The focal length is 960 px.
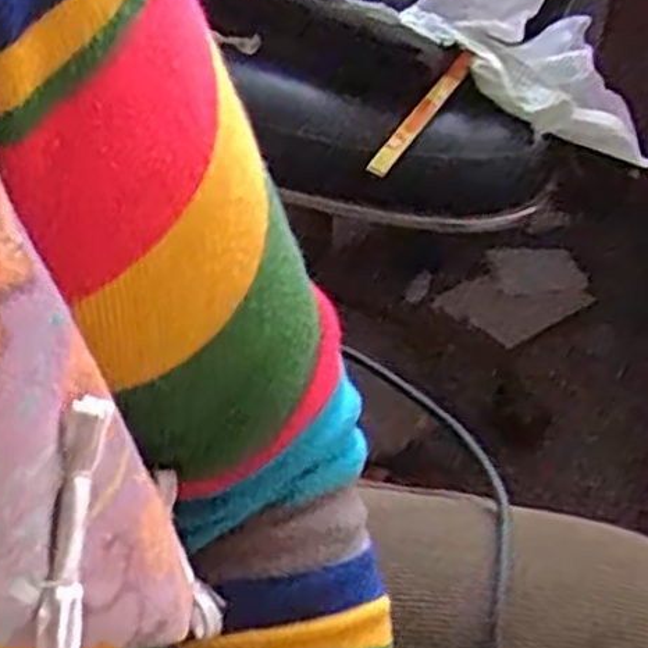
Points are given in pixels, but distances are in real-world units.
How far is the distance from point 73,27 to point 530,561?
0.287 meters

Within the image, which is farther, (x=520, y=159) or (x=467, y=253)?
(x=467, y=253)

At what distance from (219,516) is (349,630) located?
5.0cm

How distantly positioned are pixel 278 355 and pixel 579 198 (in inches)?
21.55

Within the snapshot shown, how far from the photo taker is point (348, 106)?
68.5 cm

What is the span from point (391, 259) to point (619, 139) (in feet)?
1.551

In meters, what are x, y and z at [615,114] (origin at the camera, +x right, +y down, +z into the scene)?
(0.204, -0.147, 0.683)

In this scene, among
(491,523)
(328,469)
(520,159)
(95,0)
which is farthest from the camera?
(520,159)

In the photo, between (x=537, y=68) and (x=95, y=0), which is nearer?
(x=95, y=0)

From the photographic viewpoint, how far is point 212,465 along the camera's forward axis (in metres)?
0.248

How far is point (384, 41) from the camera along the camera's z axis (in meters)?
0.699

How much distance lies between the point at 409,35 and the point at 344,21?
0.051 meters

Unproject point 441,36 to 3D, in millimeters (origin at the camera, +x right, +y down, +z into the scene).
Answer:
(86, -211, 705)

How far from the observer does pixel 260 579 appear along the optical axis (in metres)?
0.261

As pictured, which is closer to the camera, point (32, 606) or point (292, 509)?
point (32, 606)

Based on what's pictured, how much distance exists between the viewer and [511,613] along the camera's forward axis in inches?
14.18

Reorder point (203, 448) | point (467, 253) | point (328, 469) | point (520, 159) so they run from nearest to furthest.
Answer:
point (203, 448) → point (328, 469) → point (520, 159) → point (467, 253)

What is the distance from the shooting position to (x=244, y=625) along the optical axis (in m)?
0.258

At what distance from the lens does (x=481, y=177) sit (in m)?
0.687

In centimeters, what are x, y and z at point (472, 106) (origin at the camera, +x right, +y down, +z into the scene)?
(10.4, -15.3, 67.6)

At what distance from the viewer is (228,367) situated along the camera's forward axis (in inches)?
9.33

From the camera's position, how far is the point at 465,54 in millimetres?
674

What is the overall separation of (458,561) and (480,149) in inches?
14.62
